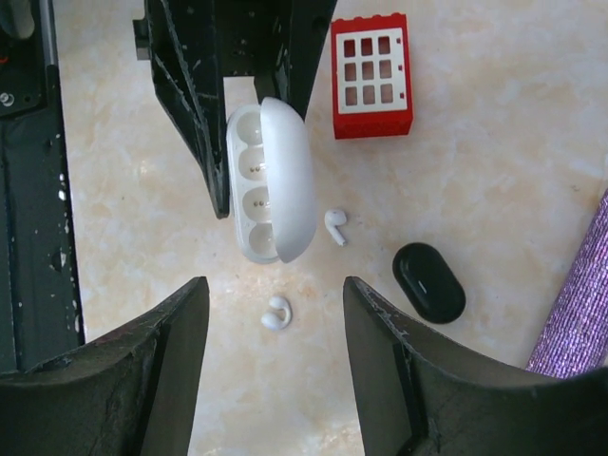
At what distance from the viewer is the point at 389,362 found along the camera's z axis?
3.46 inches

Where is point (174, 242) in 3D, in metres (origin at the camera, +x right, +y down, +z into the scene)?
(-0.118, 0.013, 0.369)

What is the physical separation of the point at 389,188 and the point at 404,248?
0.055 meters

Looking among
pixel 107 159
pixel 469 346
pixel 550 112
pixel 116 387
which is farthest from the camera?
pixel 107 159

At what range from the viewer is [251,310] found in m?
0.350

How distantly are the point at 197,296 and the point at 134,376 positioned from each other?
0.053 metres

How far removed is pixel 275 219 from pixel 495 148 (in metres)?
0.266

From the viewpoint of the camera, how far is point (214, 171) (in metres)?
0.174

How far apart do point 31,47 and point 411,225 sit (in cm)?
42.4

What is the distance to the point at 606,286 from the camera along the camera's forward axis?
287 mm

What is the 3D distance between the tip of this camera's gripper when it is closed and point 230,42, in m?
0.122

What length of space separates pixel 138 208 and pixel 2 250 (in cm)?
14.2

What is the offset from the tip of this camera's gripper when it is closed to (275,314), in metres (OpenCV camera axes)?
(-0.015, 0.052, 0.198)

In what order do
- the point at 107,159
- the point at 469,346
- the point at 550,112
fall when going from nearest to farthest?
the point at 469,346 < the point at 550,112 < the point at 107,159

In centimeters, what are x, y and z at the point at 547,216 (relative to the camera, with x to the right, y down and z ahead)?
(19.6, -0.9, 33.6)

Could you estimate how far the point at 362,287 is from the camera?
0.133m

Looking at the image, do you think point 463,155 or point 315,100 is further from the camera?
point 315,100

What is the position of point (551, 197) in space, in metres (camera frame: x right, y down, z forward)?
(0.200, -0.025, 0.338)

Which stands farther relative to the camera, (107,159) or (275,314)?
(107,159)

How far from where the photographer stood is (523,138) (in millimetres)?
350

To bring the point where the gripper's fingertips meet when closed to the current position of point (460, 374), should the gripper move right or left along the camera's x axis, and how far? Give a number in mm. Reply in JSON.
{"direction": "right", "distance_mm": 36}

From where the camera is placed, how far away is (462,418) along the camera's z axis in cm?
5.4

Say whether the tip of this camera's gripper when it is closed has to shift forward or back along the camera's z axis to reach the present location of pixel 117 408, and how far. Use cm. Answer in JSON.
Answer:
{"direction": "back", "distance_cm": 8.5}

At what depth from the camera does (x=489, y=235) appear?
339 millimetres

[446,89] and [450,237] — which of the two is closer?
[450,237]

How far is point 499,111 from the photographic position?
35.6 cm

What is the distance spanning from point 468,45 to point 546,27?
0.067 meters
